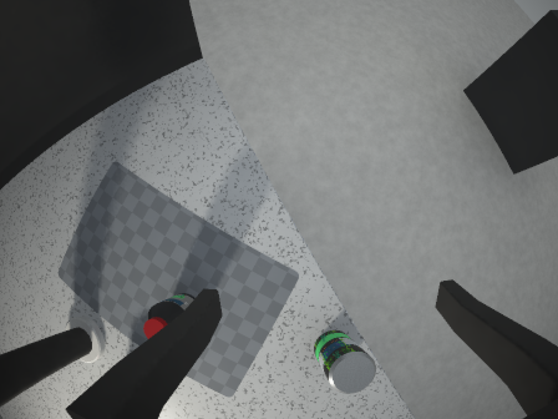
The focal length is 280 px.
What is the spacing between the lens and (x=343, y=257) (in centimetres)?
130.4

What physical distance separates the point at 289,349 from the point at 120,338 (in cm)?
30.7

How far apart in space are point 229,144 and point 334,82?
1229mm

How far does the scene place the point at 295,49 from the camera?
1.487 meters

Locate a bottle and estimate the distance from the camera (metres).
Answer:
[166,313], 0.320 metres

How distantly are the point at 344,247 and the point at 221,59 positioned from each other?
128.0cm

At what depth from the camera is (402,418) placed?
0.407 m

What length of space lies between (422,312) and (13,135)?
1.787 metres

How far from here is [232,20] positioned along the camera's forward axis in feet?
4.946

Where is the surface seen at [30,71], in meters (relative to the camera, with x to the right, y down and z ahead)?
(-0.493, -0.243, 0.330)

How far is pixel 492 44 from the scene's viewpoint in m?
1.663

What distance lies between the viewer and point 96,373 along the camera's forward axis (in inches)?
15.54

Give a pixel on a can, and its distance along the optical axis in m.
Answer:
(344, 362), 0.313 m

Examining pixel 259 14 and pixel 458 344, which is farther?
pixel 259 14

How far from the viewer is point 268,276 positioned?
17.55 inches

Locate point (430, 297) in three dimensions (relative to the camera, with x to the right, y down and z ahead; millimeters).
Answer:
(806, 497, 1287)

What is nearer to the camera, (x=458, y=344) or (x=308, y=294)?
(x=308, y=294)

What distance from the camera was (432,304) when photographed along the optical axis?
1.280 meters

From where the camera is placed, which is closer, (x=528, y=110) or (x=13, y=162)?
(x=13, y=162)
